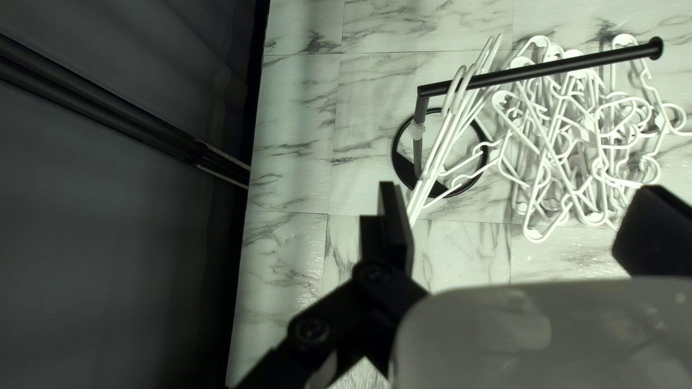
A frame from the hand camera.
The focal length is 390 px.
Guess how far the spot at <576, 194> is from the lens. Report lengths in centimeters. 61.1 centimeters.
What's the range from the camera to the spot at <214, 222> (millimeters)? 831 millimeters.
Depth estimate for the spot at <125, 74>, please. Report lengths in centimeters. 58.0 centimeters.
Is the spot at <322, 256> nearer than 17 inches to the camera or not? No.
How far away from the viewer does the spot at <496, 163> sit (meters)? 0.661 meters.
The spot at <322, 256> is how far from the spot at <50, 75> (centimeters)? 44.9 centimeters.
